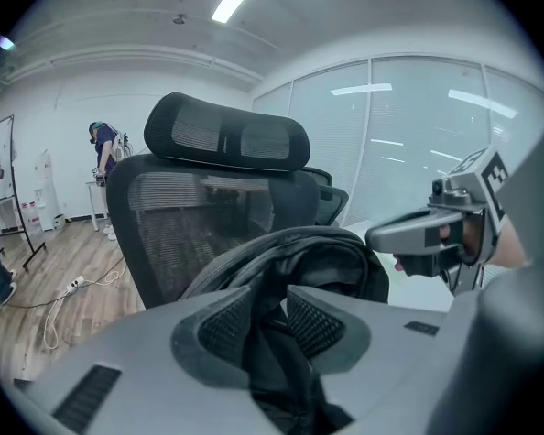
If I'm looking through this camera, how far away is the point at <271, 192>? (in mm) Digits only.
345
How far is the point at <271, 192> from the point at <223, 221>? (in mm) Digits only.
138
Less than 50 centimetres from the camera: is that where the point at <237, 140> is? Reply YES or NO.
YES.
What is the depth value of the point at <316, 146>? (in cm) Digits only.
139.5
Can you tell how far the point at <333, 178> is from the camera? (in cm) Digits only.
130.1
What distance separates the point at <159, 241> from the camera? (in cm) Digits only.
22.6
